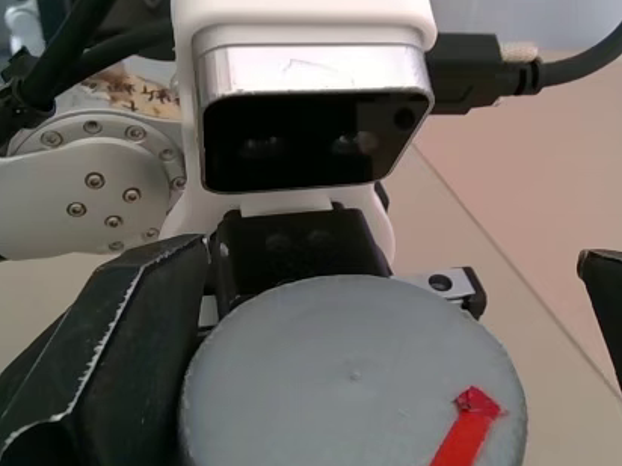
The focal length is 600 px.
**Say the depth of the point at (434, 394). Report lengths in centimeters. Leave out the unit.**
8.3

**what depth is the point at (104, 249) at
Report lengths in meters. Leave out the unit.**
0.204

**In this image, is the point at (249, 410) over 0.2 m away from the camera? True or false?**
False

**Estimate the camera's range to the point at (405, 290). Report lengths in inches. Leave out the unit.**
3.9

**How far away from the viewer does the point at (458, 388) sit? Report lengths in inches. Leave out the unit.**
3.3

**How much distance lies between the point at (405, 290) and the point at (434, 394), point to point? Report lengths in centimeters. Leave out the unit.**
2.1

